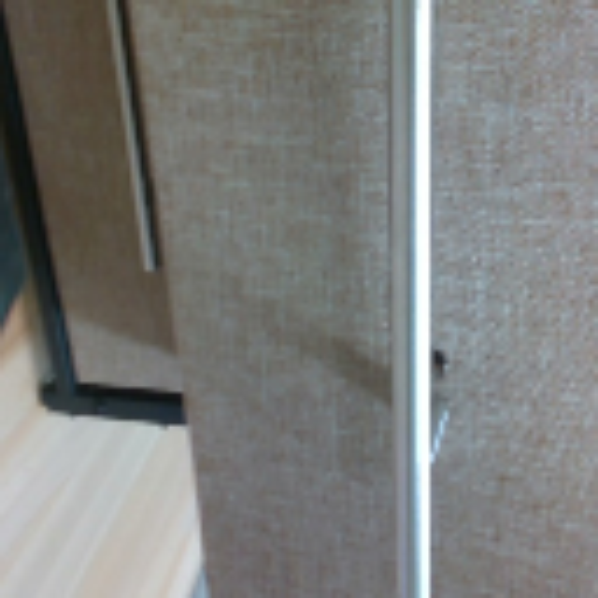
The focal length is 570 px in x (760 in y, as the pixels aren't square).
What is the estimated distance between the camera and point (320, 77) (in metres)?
0.185

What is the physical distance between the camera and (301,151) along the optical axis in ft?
0.634

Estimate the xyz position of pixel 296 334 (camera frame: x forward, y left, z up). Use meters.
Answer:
(0.213, 0.001, -0.010)

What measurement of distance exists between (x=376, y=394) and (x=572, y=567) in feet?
0.277

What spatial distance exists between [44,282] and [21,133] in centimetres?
8.6

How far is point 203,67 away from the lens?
0.649ft

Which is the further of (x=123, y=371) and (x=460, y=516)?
(x=123, y=371)

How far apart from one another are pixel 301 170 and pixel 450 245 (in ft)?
0.174

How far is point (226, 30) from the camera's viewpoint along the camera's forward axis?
0.191 m

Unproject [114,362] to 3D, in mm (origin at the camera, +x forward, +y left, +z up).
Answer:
(468, 150, -39)

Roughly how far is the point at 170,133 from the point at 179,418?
287mm

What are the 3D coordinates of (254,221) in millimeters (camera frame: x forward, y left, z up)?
(206, 16, 20)

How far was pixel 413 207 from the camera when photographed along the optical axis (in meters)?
0.154

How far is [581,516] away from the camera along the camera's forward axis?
0.203 m

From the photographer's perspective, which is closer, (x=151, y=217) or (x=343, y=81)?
(x=343, y=81)

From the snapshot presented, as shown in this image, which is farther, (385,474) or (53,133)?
(53,133)

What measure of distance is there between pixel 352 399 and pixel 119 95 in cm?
27.5

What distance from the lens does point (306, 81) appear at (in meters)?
0.187

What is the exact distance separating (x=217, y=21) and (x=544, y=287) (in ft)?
0.408

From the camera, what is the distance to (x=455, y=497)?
0.706ft

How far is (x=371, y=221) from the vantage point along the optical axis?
0.629 feet
